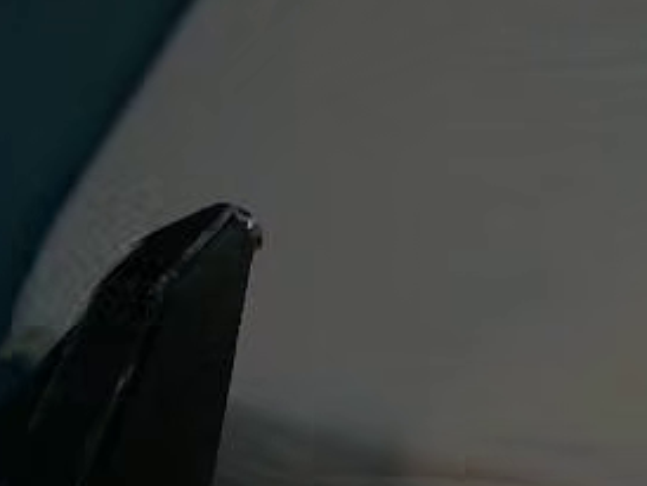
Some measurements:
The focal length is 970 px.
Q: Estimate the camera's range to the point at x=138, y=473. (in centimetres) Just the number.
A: 8.3
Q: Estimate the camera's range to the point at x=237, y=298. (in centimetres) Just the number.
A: 11.3
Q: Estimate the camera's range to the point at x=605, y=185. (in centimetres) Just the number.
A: 48.3
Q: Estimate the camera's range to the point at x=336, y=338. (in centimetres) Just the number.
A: 49.2
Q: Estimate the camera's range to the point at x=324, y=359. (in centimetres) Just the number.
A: 48.8
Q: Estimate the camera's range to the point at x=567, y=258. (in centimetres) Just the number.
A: 46.9
